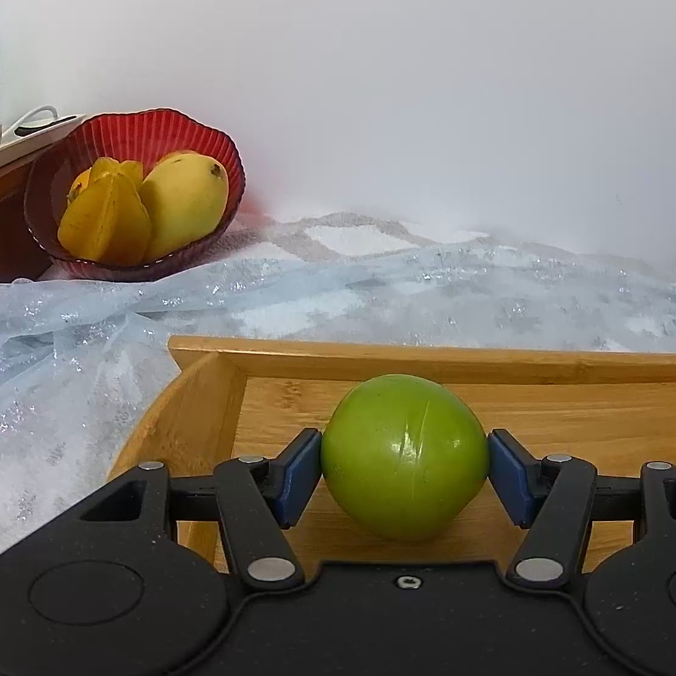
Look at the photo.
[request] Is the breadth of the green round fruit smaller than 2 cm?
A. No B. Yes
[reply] A
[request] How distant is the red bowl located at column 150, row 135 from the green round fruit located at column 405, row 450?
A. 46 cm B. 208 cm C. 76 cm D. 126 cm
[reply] A
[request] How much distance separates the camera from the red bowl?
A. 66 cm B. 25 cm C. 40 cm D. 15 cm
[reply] C
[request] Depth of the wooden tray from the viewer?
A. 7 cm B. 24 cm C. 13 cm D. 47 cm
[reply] B
